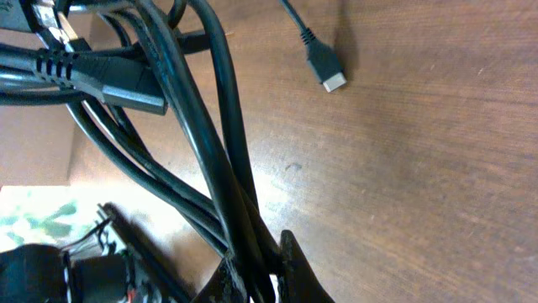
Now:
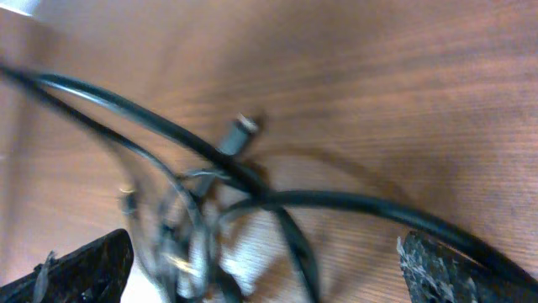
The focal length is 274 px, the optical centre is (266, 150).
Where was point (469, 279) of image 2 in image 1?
on the gripper
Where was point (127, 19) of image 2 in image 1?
out of view
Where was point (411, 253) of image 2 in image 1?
on the gripper
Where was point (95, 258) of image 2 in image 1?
on the gripper
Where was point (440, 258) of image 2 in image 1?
on the gripper
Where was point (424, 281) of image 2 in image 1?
on the gripper
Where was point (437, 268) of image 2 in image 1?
on the gripper
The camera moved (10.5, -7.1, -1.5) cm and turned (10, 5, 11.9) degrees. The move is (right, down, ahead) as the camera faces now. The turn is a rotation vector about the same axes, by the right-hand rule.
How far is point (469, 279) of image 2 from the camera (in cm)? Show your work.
Match in image 1: it moves with the camera, so can't triangulate
Estimated depth ≈ 6.5 cm
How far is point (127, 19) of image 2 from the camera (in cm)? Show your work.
Match in image 1: out of view, so can't triangulate
Estimated depth ≈ 34.4 cm
